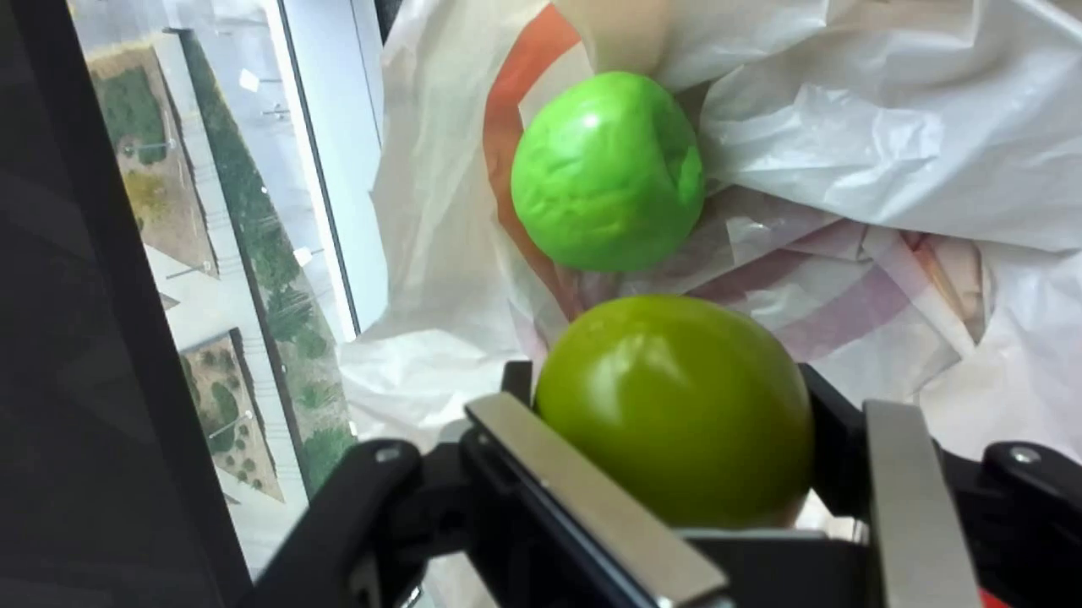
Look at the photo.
* **true width of the bright-green apple-like fruit seen at (608, 174):** 72 mm
* **the red-striped white plastic bag seen at (854, 161) camera depth:** 229 mm
* **the olive-green round fruit seen at (676, 398) depth estimate:** 124 mm
* **the bright-green apple-like fruit seen at (608, 174) camera distance:** 213 mm
